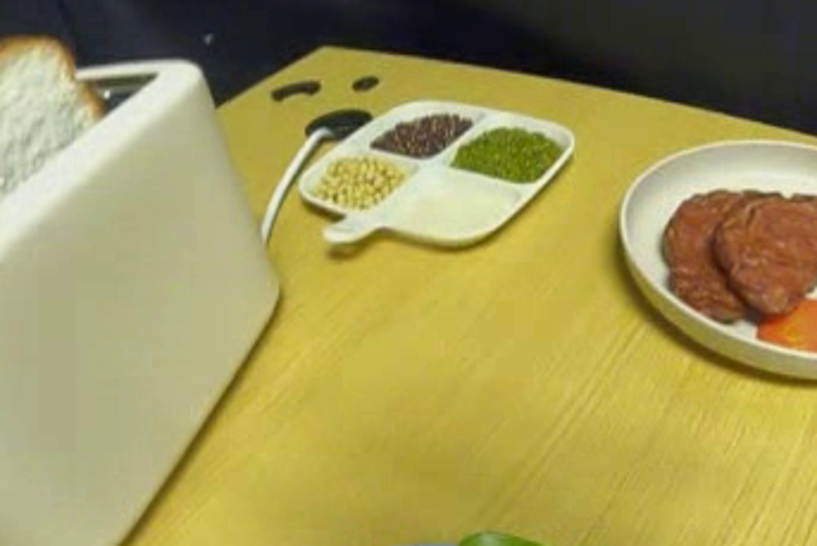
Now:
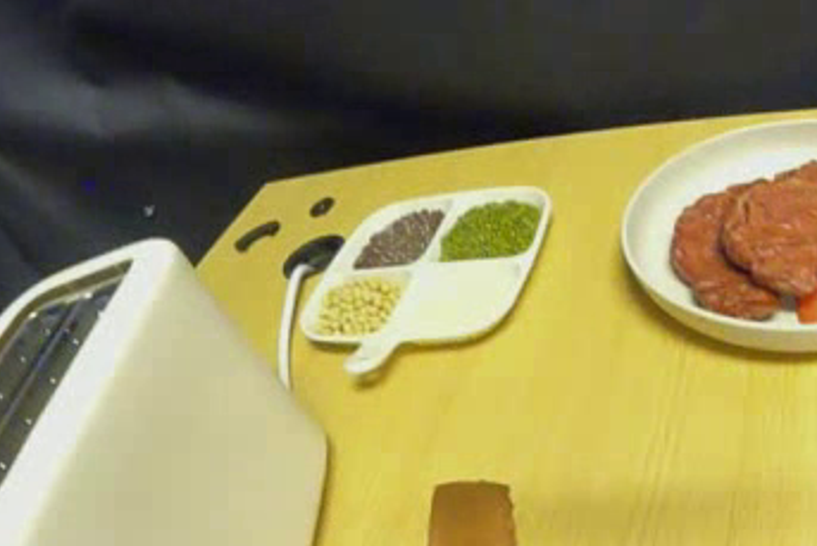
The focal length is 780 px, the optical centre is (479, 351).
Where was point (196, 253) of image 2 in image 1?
[228, 88]
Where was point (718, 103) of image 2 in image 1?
[770, 111]
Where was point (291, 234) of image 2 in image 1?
[326, 99]
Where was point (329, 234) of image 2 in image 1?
[360, 110]
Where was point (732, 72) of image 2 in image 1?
[801, 86]
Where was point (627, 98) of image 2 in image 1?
[692, 78]
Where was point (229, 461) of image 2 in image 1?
[175, 293]
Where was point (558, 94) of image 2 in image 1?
[630, 52]
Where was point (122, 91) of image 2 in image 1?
out of view
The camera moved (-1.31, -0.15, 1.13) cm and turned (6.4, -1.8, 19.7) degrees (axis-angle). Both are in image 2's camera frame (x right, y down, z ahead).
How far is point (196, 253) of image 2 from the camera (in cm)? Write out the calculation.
Same point in image 1: (228, 88)
Lens distortion: too large to triangulate
Depth by eye ≈ 91.3 cm
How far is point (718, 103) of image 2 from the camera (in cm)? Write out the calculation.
Same point in image 1: (770, 111)
Lens distortion: too large to triangulate
Depth by eye ≈ 59.1 cm
